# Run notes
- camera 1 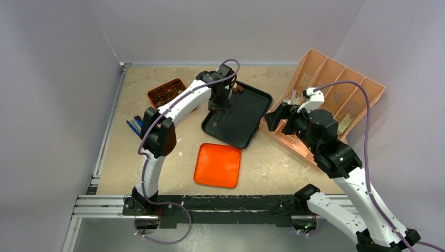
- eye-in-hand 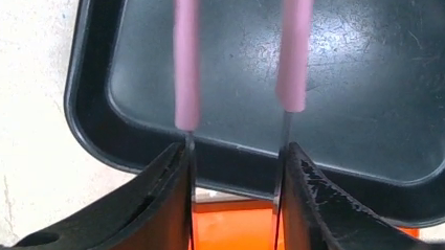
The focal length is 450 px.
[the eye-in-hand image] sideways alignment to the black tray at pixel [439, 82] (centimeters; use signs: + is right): 10.9
